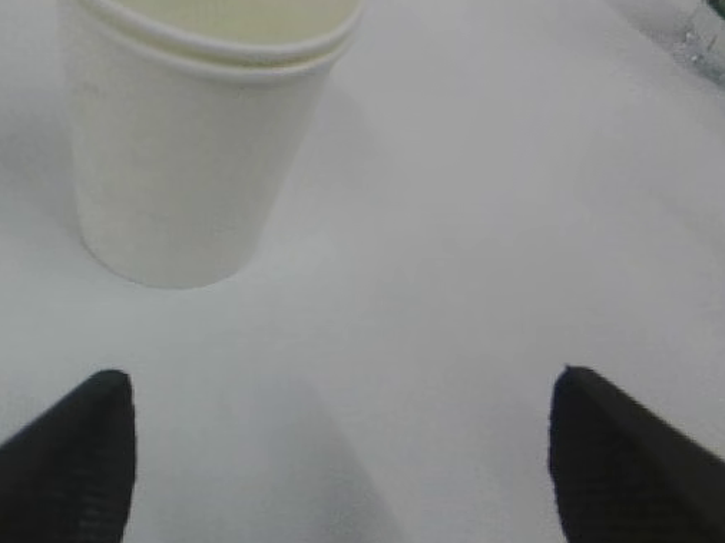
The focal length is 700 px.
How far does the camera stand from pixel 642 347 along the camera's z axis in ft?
0.739

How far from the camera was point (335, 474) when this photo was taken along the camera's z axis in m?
0.166

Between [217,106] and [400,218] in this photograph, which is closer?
[217,106]

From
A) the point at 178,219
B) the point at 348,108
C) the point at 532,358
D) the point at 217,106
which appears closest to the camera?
the point at 217,106

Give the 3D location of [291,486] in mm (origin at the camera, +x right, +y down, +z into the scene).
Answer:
(-16, 48, 161)

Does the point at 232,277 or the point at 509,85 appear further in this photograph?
the point at 509,85

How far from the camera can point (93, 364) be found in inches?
6.53

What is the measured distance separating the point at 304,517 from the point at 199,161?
81mm

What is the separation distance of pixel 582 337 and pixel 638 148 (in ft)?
0.406

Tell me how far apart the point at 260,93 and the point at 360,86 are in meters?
0.140

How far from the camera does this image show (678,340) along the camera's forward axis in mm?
233

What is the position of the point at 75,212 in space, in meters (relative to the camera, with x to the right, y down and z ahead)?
(-0.080, -0.016, 0.193)

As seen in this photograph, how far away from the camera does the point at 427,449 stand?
0.179 metres

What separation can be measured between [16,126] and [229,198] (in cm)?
8.7

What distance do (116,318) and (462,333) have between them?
96 mm

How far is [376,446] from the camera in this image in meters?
0.175

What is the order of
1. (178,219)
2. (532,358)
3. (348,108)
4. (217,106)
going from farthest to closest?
(348,108) → (532,358) → (178,219) → (217,106)

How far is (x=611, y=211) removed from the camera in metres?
0.270

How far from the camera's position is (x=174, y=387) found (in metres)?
0.169

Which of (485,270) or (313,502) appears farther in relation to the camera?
(485,270)

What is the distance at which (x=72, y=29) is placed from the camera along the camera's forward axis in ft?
0.445

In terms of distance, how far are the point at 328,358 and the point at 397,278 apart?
0.039 meters

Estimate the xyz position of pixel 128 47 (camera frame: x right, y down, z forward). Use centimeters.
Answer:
(-4.4, -4.2, 12.8)
